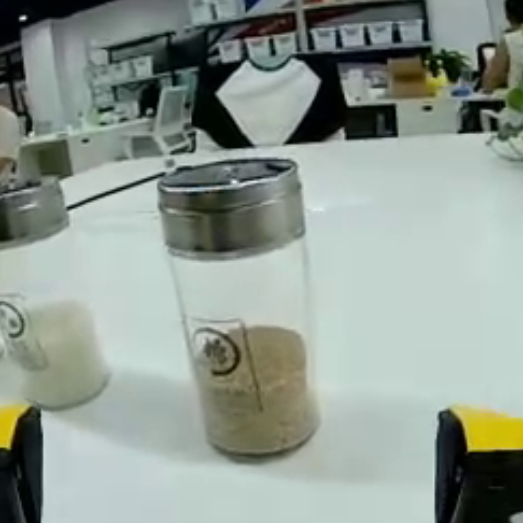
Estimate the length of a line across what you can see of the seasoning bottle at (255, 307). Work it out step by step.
Real size ≈ 4.9 cm
Opposite edges: (181, 314), (310, 302)
Size in pixels = √((310 - 181)² + (314 - 302)²) = 130 px
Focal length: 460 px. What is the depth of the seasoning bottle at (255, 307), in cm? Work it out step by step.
Distance from the camera = focal length × real size / size in pixels = 460 × 4.9 / 130 = 17.3 cm
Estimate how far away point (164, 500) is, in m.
0.157
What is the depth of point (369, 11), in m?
4.482
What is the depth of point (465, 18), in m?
4.093
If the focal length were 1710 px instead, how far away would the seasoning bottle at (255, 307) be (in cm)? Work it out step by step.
Distance from the camera = focal length × real size / size in pixels = 1710 × 4.9 / 130 = 64.5 cm
